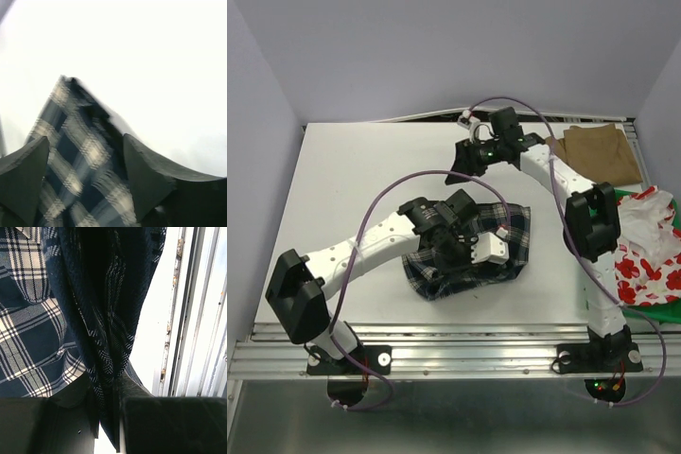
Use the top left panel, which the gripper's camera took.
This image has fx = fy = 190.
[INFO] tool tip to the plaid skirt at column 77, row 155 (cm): 14.1
